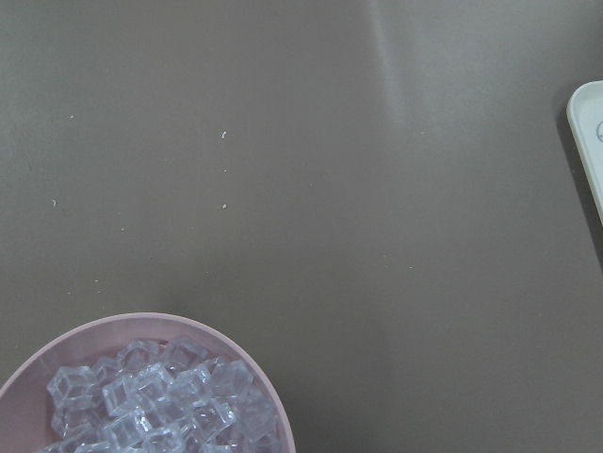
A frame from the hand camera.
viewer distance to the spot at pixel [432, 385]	36.6 centimetres
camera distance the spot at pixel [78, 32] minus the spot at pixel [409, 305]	6.2 centimetres
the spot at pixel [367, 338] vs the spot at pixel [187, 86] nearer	the spot at pixel [367, 338]
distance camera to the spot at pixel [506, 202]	40.8 centimetres
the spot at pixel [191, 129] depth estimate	41.9 centimetres
